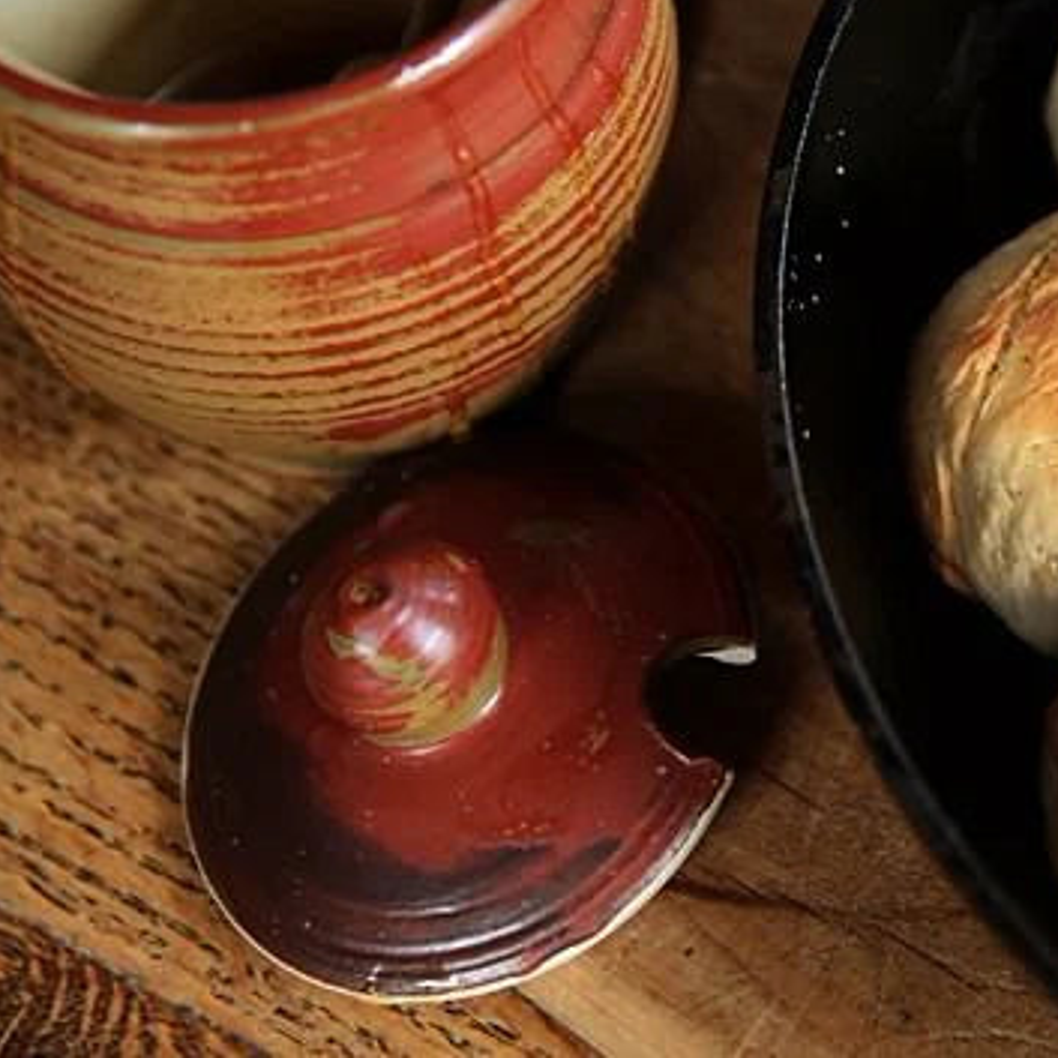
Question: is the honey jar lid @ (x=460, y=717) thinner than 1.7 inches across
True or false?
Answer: false

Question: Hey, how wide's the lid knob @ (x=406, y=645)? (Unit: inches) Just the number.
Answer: 1.0

